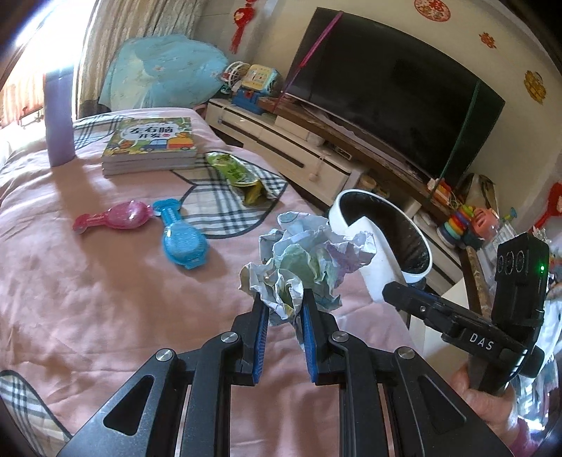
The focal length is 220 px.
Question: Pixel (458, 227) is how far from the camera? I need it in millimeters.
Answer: Somewhere near 796 mm.

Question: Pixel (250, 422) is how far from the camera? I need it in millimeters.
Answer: Somewhere near 113 mm.

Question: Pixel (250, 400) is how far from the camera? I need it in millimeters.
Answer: Somewhere near 125 mm.

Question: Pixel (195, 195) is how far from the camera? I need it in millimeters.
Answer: Somewhere near 256 mm.

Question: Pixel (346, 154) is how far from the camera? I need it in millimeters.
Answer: Somewhere near 1087 mm.

